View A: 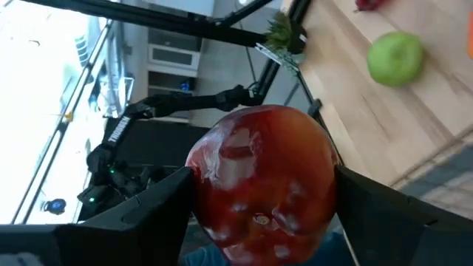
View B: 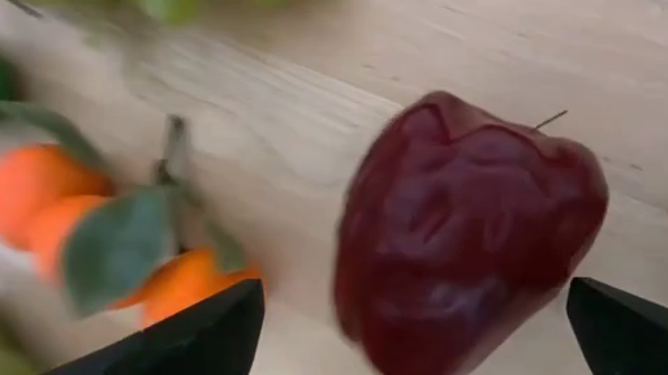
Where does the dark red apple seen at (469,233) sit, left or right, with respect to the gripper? right
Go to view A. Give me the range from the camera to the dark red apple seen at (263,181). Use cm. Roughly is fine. 8
